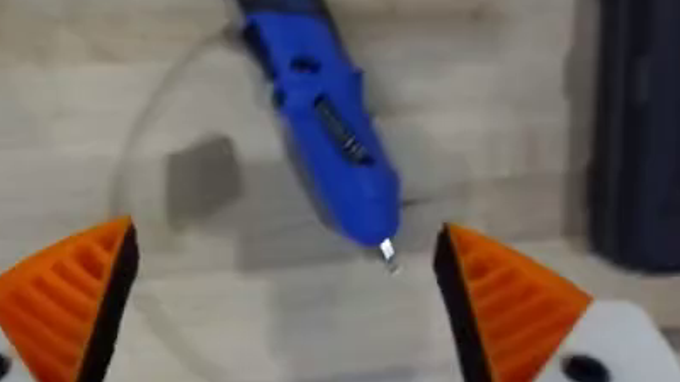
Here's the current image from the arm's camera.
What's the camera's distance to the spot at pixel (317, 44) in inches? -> 14.1
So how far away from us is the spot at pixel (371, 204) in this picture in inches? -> 14.6
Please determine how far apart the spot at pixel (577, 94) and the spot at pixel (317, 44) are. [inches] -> 7.4
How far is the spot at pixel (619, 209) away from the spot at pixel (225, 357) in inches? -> 10.5
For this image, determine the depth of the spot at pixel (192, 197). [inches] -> 15.3
